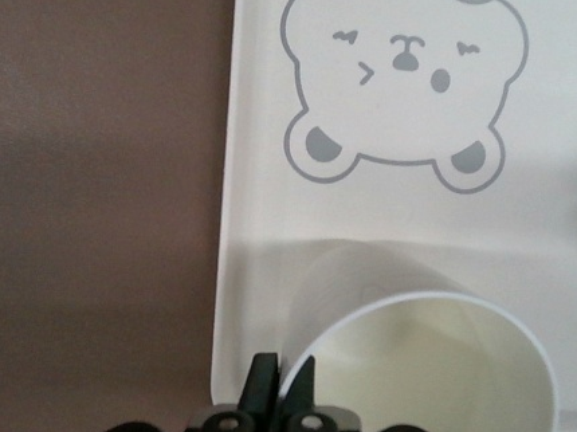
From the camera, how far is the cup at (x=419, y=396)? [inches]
Around 7.7 inches.
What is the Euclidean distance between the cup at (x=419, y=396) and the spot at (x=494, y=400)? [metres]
Around 0.033 metres.
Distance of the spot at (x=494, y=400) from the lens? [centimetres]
Around 16.9 centimetres.
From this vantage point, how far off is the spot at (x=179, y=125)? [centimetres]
Around 21.4 centimetres.
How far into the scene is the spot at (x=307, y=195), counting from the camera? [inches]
Around 8.5 inches.
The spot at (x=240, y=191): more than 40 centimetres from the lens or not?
No.
